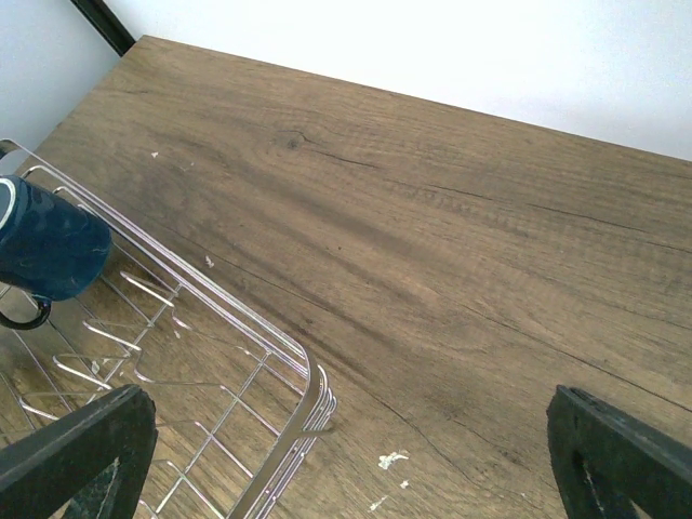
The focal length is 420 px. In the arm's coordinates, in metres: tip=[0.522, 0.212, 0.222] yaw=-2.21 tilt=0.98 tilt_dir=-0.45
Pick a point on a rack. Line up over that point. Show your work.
Rack: pixel (270, 345)
Going straight down, the gripper lands at: (436, 467)
Offset right in the image ~ -0.120 m
Offset up in the image ~ 0.088 m
Image right, in the arm's axes = (cos(yaw), sin(yaw)) = (cos(-2.21), sin(-2.21)) = (-0.597, -0.803)
Image up, in the arm's axes = (-sin(yaw), cos(yaw)) = (0.803, -0.597)
Move = offset right * image right + offset up * image up = -0.120 * (-0.597, -0.803) + 0.088 * (0.803, -0.597) = (0.142, 0.044) m
Goal = tip + move = (0.522, 0.212) + (0.142, 0.044) = (0.664, 0.256) m
Length of the move = sqrt(0.142**2 + 0.044**2) = 0.149 m
Lined up before moving (within 0.02 m)? 0.149 >= 0.02, so no
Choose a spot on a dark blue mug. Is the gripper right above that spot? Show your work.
Dark blue mug: pixel (49, 243)
Going straight down, the gripper lands at: (436, 467)
Offset right in the image ~ -0.291 m
Offset up in the image ~ 0.162 m
Image right, in the arm's axes = (cos(yaw), sin(yaw)) = (cos(-2.21), sin(-2.21)) = (-0.597, -0.803)
Image up, in the arm's axes = (-sin(yaw), cos(yaw)) = (0.803, -0.597)
Move = offset right * image right + offset up * image up = -0.291 * (-0.597, -0.803) + 0.162 * (0.803, -0.597) = (0.304, 0.137) m
Goal = tip + move = (0.522, 0.212) + (0.304, 0.137) = (0.826, 0.349) m
Length of the move = sqrt(0.304**2 + 0.137**2) = 0.333 m
Lined up (within 0.02 m)? 0.333 >= 0.02, so no
